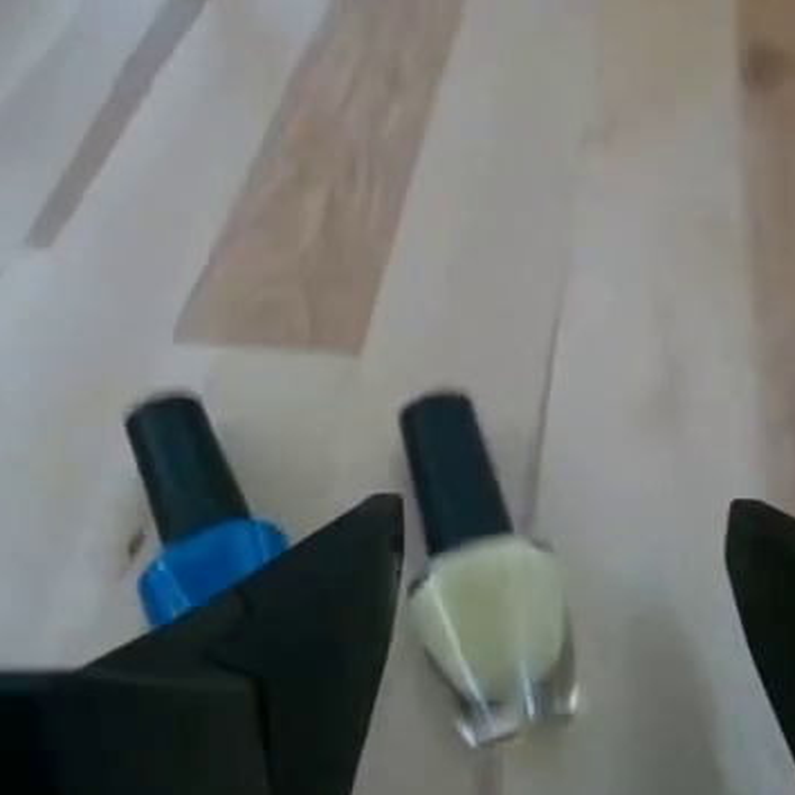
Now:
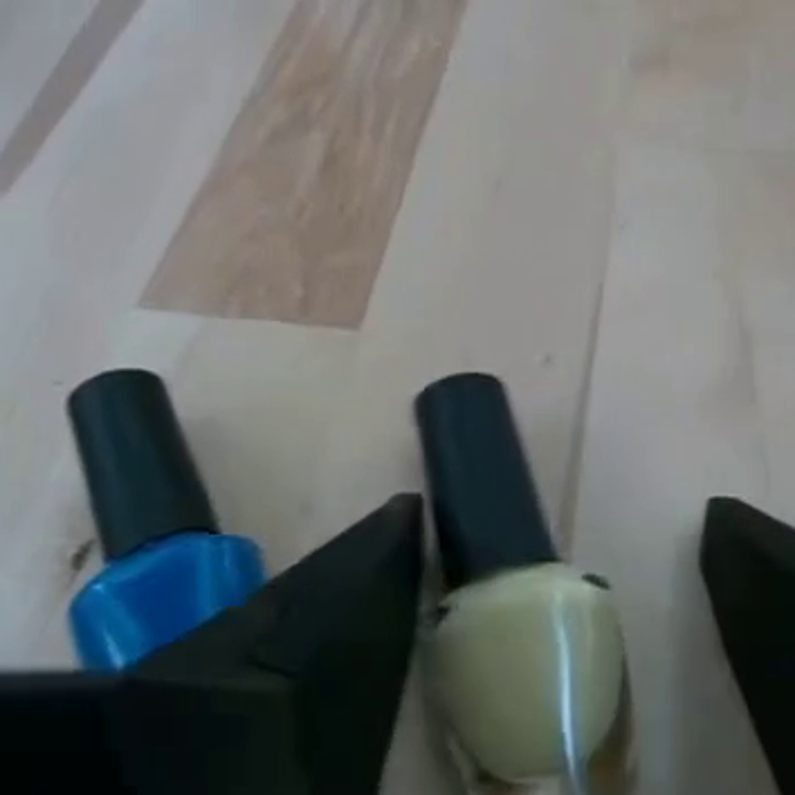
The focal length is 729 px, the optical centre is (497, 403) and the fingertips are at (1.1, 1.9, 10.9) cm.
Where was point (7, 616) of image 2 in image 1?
[73, 596]
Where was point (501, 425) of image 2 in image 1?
[469, 434]
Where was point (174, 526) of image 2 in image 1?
[217, 516]
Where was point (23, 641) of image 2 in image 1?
[89, 615]
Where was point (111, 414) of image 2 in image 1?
[163, 433]
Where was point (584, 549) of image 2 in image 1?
[543, 524]
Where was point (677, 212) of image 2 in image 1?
[621, 257]
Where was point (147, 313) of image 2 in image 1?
[180, 346]
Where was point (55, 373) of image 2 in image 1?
[103, 395]
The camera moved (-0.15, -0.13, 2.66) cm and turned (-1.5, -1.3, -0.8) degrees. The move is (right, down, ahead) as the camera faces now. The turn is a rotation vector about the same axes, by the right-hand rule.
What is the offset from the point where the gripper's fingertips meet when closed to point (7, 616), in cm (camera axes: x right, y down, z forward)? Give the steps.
In image 1: (73, 596)
Lens distortion: small
Without the rotation = (73, 596) rotated by (1.5, 1.3, 0.8) degrees = (95, 568)
Disparity in x = 95 - 7 = 88 px
Pixels from centre = 95 - 497 = -402 px
Depth = (focal length × move right - pixels from centre × move ahead) / disparity = (729 × (-0.15) - (-402) × 2.66) / 88 = (-109.35 - (-1069.32)) / 88 = 959.97 / 88 = 10.9 cm
Right of the camera = (x - centre x) × depth / focal length = (7 - 497) × 10.9 / 729 = -7.3 cm
Down from the camera = (y - centre y) × depth / focal length = (616 - 403) × 10.9 / 729 = 3.2 cm
Offset = (right, down, depth) - fingertips = (-7.3, 3.2, 10.9) - (1.1, 1.9, 10.9) = (-8.4, 1.3, 0.0) cm
Between the fingers? no
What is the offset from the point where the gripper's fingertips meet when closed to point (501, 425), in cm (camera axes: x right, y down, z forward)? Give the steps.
In image 1: (469, 434)
Lens distortion: small, but the parallax is too slight for a reliable depth
Estimated depth ≈ 10.2 cm
Right of the camera = (x - centre x) × depth / focal length = (501 - 497) × 10.2 / 729 = 0.1 cm
Down from the camera = (y - centre y) × depth / focal length = (425 - 403) × 10.2 / 729 = 0.3 cm
Offset = (right, down, depth) - fingertips = (0.1, 0.3, 10.2) - (1.1, 1.9, 10.9) = (-1.0, -1.6, -0.7) cm
Between the fingers? maybe
